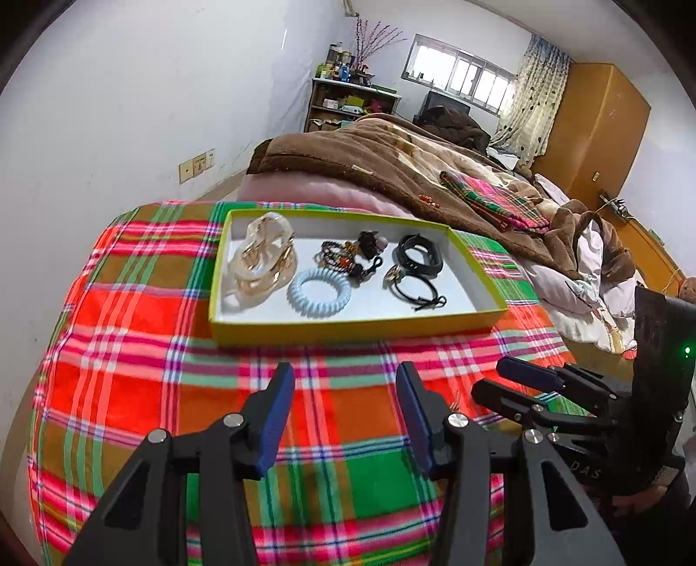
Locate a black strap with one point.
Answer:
(420,257)

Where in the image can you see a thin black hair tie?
(413, 288)

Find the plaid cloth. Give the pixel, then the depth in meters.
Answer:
(131, 305), 0.178 meters

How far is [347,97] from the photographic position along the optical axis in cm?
181.9

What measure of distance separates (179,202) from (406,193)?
401 millimetres

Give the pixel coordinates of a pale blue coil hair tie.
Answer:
(319,291)

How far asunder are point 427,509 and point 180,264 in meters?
0.292

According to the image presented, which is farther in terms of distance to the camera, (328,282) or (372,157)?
(372,157)

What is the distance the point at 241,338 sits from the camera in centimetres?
17.7

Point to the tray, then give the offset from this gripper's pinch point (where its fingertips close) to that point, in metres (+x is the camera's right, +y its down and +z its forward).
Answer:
[357, 325], offset (0.010, -0.017, 0.061)

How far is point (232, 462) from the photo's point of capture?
59 mm

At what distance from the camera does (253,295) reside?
0.213 meters

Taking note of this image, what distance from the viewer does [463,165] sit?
0.948 meters

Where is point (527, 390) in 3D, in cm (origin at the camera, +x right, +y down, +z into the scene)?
(17.4, 8.6, 20.0)

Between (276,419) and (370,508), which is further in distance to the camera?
(370,508)

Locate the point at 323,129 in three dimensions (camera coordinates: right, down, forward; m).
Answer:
(-0.174, -1.441, 1.940)

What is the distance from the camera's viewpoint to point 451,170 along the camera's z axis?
84.2 centimetres

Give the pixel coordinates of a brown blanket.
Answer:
[348, 161]

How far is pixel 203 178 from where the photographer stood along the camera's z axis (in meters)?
1.039

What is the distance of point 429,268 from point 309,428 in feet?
0.682

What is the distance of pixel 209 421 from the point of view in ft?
0.469

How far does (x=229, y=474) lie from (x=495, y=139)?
280.8 cm

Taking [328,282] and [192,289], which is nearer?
[192,289]
